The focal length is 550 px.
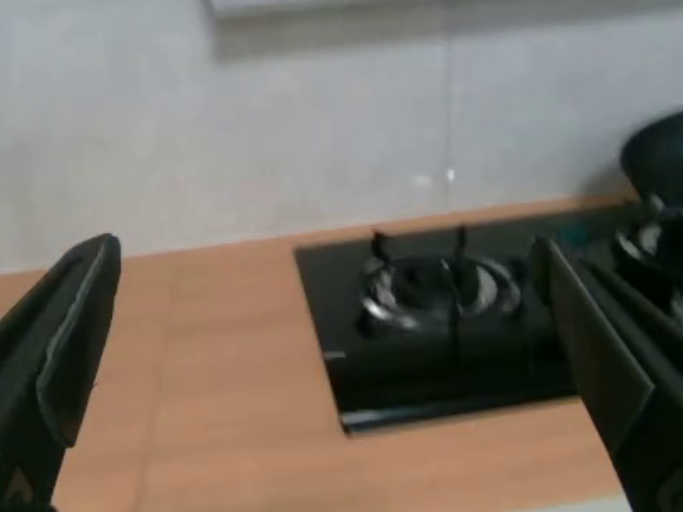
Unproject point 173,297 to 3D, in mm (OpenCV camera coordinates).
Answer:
(-234, 59, 744)

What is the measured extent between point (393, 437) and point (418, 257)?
0.320 m

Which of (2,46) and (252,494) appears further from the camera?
(2,46)

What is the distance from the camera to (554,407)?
0.558 meters

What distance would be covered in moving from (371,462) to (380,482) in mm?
21

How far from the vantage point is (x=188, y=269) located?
817mm

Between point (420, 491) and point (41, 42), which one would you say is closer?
point (420, 491)

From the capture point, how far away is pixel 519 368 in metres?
0.602

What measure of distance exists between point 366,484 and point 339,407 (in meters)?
0.091

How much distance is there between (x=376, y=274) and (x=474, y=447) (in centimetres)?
29.7

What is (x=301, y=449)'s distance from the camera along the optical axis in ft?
1.678

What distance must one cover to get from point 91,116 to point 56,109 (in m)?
0.053

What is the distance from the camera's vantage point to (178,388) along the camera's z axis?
586 mm

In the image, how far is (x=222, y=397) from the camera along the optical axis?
57.2 centimetres

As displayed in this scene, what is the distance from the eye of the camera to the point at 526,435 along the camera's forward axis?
528 mm

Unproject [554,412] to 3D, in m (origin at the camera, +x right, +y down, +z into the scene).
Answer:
(0.205, 0.152, 0.552)

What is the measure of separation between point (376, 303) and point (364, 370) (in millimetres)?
126

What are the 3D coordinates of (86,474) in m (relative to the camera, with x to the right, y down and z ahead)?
(-0.237, 0.203, 0.485)

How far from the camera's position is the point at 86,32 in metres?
0.765

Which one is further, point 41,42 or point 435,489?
point 41,42

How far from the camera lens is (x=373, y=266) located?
0.779 metres
